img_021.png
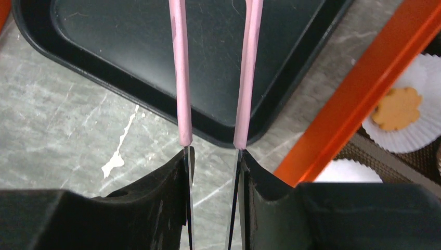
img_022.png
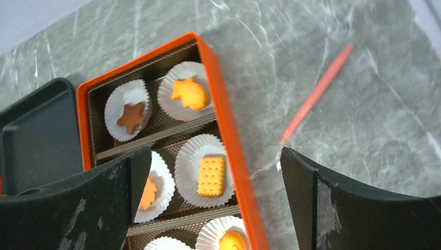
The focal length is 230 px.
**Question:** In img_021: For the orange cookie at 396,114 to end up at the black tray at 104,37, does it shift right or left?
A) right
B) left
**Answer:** B) left

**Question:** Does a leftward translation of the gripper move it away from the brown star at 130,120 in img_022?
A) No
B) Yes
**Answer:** A) No

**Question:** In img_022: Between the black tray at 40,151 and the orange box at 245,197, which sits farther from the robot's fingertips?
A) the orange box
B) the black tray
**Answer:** B) the black tray

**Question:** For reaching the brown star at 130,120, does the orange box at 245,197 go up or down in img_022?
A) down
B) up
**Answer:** B) up

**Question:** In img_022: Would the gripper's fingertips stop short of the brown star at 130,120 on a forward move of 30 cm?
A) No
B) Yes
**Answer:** A) No

